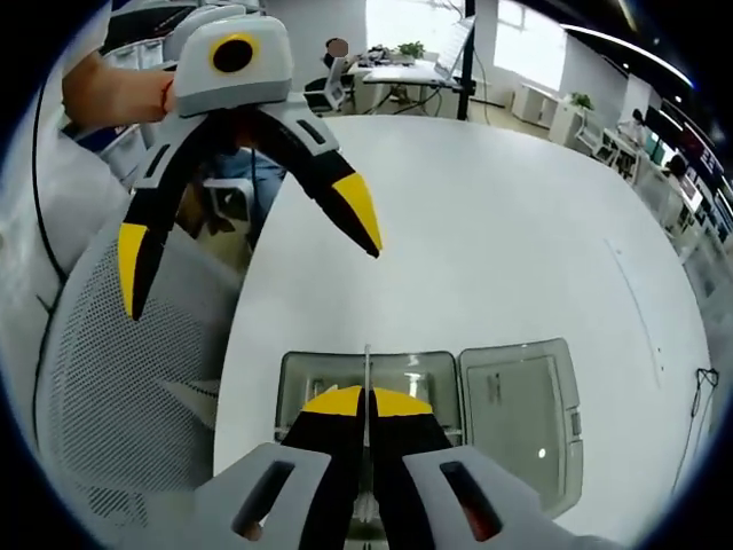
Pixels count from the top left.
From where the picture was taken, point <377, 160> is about 37.8 centimetres away.
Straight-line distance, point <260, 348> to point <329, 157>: 17.0 centimetres.
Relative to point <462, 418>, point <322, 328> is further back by 8.4 centimetres.
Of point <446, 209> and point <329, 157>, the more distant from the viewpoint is point <446, 209>.
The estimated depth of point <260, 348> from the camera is 20.0 centimetres.
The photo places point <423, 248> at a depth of 26.2 centimetres.
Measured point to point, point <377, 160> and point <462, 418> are 38.7 centimetres apart.
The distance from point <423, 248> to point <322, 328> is 13.8 centimetres.
